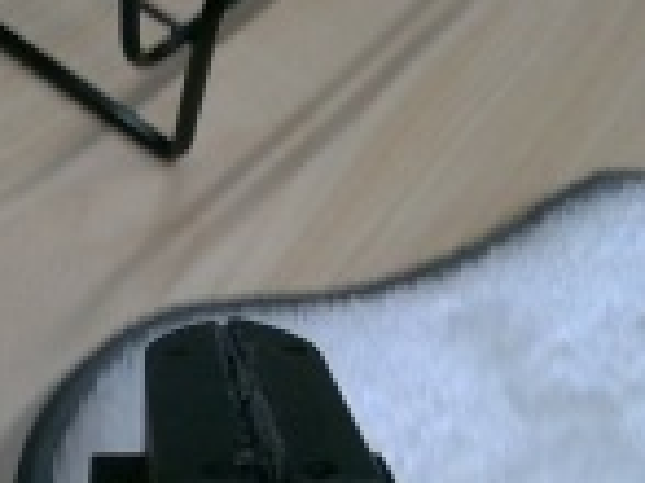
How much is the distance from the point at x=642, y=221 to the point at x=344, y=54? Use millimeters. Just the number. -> 75
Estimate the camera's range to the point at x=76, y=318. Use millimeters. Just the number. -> 167
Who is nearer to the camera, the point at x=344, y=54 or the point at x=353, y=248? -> point at x=353, y=248
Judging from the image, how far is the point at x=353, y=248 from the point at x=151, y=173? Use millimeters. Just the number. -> 43
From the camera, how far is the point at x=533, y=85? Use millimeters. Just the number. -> 242
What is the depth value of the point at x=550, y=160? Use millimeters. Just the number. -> 227
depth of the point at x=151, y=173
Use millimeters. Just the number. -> 193
